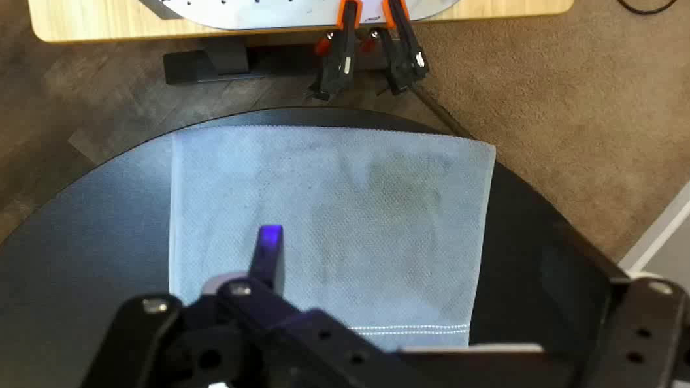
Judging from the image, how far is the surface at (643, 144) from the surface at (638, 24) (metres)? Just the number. 0.37
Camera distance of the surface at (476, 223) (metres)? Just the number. 0.70
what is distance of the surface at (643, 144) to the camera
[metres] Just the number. 1.58
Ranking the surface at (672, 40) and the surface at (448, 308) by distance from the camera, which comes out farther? surface at (672, 40)
